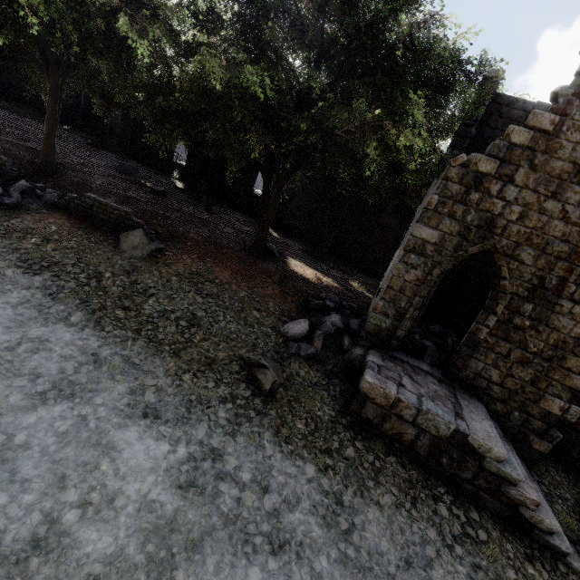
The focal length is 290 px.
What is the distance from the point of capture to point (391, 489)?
640 centimetres

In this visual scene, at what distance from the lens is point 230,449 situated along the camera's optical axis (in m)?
5.87

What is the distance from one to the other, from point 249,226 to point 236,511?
16573 millimetres

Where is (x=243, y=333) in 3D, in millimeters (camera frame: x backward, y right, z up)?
(-8734, -1406, -1324)

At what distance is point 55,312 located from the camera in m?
7.08

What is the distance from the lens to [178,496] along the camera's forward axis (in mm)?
4945

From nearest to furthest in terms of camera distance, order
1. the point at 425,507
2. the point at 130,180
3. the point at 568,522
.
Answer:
the point at 425,507, the point at 568,522, the point at 130,180

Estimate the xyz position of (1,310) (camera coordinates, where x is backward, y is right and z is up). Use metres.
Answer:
(-6.62, -6.59, -0.47)

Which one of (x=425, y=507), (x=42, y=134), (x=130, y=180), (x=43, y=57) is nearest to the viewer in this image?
(x=425, y=507)

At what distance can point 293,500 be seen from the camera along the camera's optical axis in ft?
18.2

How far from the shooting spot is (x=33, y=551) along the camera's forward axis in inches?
152

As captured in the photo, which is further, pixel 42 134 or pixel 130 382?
pixel 42 134

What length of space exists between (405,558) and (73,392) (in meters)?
7.08

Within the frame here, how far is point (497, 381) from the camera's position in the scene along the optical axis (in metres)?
8.39

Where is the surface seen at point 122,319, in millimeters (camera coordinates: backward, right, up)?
(-7598, -4381, -772)

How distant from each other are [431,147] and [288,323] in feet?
23.0

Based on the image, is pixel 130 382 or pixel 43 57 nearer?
pixel 130 382

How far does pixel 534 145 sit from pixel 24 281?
13.3 m

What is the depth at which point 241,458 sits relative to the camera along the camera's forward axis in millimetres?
5809

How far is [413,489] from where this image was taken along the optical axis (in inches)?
260

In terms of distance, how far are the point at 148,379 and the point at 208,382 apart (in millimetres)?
1335

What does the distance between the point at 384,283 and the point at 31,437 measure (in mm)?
10161
